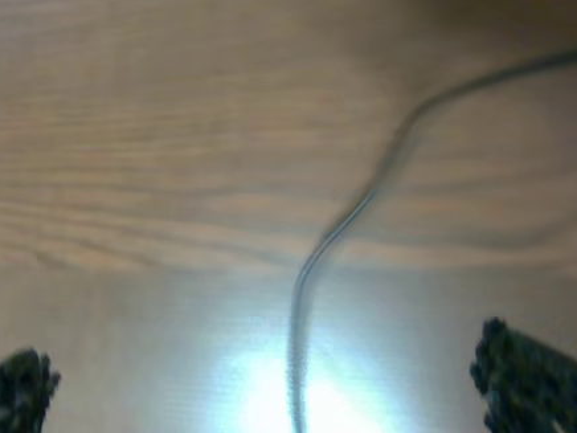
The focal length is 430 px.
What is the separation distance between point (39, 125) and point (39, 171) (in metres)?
0.04

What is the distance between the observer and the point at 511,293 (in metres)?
0.25

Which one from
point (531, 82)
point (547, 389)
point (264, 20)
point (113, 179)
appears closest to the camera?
point (547, 389)

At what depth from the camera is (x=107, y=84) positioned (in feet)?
0.97

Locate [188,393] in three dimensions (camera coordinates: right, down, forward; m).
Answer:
(-0.071, 0.125, 0.296)

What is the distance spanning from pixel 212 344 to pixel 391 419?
0.12 metres

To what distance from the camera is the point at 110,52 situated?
0.29 meters

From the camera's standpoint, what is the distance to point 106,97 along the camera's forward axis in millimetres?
296

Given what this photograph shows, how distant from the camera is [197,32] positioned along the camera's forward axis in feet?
0.91

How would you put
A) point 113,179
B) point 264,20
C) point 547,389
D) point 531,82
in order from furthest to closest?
point 113,179, point 264,20, point 531,82, point 547,389

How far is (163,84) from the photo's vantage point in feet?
0.94

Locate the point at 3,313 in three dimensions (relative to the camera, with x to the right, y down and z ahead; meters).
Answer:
(-0.233, 0.079, 0.328)

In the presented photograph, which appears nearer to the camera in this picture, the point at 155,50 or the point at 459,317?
the point at 459,317

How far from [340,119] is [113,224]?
17.5 centimetres

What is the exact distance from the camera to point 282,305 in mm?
278

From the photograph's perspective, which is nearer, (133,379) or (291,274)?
(291,274)

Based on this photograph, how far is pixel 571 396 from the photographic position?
70 mm

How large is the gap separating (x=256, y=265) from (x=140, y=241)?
0.283 feet

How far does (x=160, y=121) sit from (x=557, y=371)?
0.27 metres

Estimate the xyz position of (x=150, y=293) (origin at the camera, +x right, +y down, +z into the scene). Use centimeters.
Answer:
(-9.9, 5.5, 29.8)

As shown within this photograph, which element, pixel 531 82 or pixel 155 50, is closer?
pixel 531 82

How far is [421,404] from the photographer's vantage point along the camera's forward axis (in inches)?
10.41

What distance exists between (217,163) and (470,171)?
5.97 inches
